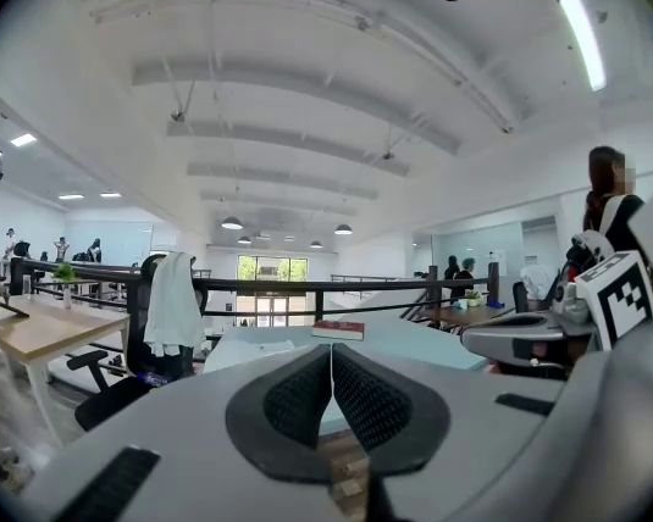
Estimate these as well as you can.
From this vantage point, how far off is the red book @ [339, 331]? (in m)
0.92 meters
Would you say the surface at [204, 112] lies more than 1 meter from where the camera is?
Yes
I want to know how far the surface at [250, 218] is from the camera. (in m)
6.25 meters
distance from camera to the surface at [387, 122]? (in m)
2.51 meters
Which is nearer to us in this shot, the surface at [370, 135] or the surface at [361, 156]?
The surface at [370, 135]
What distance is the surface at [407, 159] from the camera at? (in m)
3.79 meters
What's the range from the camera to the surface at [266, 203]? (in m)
5.51 meters
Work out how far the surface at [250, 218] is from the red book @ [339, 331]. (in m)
6.29 meters
